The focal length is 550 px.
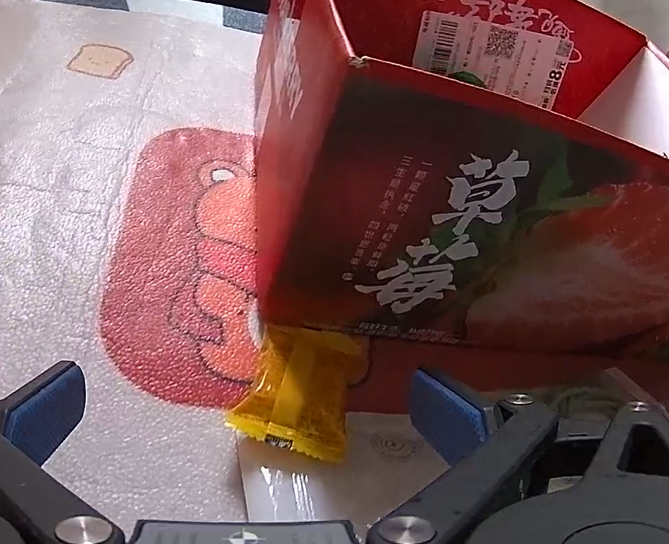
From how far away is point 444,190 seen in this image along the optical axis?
18.1 cm

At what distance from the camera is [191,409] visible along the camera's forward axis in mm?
197

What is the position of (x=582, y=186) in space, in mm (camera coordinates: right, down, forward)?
(91, -29, 184)

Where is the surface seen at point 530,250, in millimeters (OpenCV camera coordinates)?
(78, -7, 208)

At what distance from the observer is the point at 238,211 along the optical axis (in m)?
0.273

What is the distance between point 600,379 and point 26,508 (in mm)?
289

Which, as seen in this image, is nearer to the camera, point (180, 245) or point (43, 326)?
point (43, 326)

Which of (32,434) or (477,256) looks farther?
(477,256)

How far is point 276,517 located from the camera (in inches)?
7.06

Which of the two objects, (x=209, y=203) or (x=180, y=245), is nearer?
(x=180, y=245)

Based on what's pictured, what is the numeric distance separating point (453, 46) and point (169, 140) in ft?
0.696

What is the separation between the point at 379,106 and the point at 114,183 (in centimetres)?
16.0

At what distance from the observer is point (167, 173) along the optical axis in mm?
273

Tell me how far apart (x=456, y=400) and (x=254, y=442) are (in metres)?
0.102

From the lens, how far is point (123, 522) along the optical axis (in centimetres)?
16.0

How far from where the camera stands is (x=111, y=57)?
0.329m

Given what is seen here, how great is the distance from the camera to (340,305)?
22.5cm

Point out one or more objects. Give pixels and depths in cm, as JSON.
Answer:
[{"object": "yellow snack packet", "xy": [300, 399], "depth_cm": 19.6}, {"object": "red strawberry box", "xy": [510, 223], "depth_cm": 19.5}]
